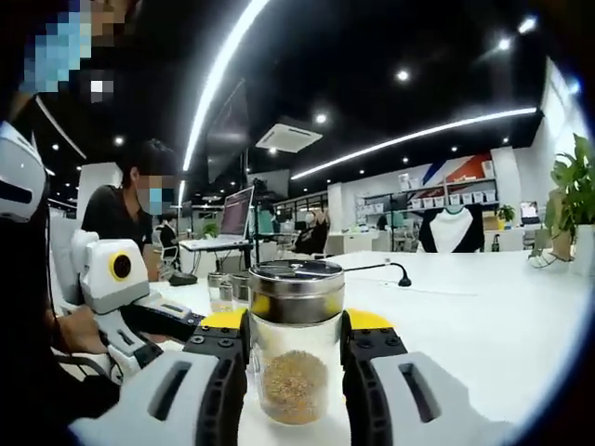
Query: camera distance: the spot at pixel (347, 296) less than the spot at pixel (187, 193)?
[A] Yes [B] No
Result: A
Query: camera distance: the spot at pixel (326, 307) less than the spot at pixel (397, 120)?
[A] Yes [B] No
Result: A
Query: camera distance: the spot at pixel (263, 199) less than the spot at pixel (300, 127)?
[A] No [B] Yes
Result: B
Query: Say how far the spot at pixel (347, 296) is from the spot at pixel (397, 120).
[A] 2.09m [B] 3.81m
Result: B
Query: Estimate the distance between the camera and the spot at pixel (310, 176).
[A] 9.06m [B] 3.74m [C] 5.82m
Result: C
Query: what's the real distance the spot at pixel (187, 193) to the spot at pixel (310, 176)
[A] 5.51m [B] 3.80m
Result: B
